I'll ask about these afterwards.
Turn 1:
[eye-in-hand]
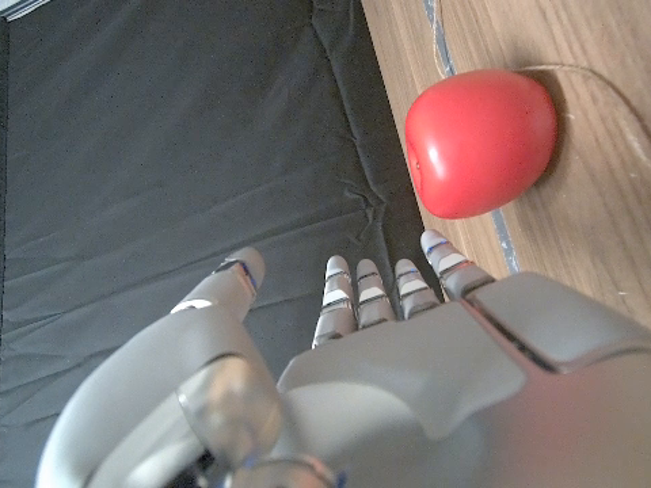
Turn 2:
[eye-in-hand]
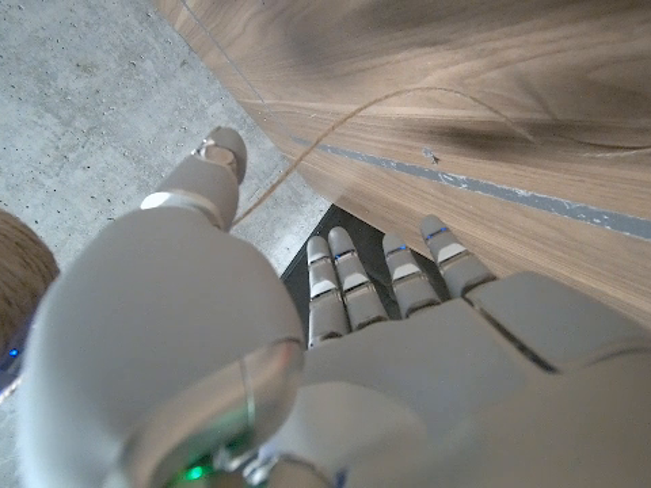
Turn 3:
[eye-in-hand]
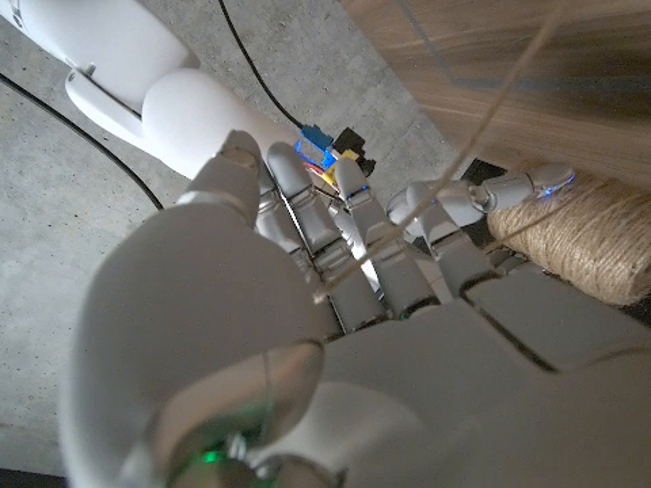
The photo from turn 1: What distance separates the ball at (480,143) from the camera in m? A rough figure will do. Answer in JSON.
{"answer_m": 0.15}

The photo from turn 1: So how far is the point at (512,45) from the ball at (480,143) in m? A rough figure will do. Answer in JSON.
{"answer_m": 0.08}

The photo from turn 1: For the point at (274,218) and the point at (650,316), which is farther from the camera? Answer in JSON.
{"answer": "point at (274,218)"}

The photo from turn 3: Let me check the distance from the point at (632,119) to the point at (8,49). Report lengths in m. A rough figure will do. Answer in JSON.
{"answer_m": 0.97}

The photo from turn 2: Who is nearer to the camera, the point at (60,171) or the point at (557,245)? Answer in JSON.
{"answer": "point at (557,245)"}

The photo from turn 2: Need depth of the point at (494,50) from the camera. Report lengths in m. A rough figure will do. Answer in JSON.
{"answer_m": 0.17}

